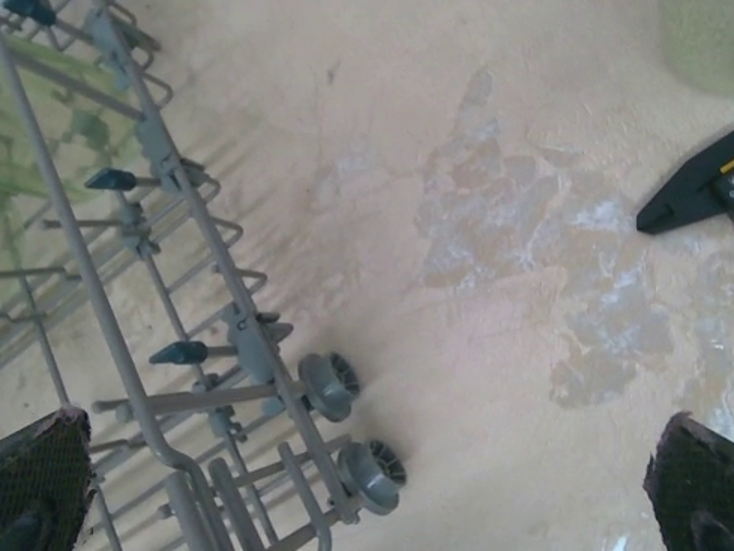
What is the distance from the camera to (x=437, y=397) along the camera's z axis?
293 millimetres

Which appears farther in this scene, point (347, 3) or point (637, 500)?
point (347, 3)

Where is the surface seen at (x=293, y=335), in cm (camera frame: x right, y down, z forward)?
(-4.0, 3.3, 32.7)

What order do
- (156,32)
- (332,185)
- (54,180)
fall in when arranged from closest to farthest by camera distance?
(54,180) → (332,185) → (156,32)

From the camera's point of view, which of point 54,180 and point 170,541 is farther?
point 170,541

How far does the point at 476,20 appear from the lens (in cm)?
30.8

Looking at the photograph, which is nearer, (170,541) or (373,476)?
(373,476)

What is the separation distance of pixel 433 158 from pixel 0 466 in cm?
26.3

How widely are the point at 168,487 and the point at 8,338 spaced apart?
315 millimetres

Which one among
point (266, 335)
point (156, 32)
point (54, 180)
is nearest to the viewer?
point (54, 180)

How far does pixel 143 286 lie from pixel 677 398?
30.0 centimetres

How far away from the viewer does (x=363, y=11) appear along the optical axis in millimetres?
334

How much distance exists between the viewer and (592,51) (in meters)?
0.284

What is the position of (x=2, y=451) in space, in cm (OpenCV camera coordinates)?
(-4.7, 2.2, 7.6)

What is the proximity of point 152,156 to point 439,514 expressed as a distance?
0.217 m

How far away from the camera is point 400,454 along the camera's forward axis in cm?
29.8

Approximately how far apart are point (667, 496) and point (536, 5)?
27.4cm

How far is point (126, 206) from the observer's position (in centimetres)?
33.1

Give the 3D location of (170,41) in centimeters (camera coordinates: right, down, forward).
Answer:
(-13.2, -15.7, 38.7)

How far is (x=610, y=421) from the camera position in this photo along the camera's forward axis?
0.866 ft

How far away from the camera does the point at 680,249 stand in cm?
26.1

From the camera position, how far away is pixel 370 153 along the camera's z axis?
323mm

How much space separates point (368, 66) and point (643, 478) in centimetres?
24.7
